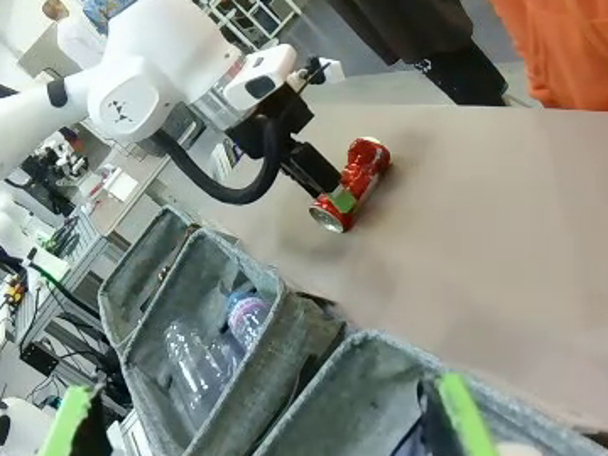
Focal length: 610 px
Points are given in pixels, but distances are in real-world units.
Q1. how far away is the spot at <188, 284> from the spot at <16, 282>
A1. 218.0 centimeters

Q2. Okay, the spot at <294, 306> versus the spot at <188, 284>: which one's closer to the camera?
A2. the spot at <294, 306>

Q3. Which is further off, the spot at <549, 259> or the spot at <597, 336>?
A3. the spot at <549, 259>

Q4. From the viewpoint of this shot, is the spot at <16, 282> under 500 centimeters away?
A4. yes

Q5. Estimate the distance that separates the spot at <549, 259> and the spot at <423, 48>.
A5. 122.1 centimeters

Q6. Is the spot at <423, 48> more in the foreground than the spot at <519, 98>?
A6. yes

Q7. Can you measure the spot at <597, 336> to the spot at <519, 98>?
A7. 173.8 centimeters

